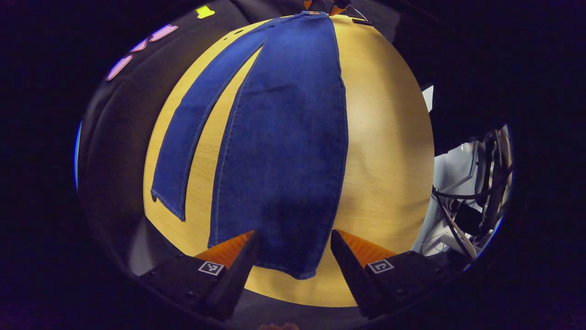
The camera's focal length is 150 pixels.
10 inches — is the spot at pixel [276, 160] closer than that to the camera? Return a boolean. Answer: true
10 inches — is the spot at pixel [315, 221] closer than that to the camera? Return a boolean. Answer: true
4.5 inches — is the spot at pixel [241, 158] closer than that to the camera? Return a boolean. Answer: false
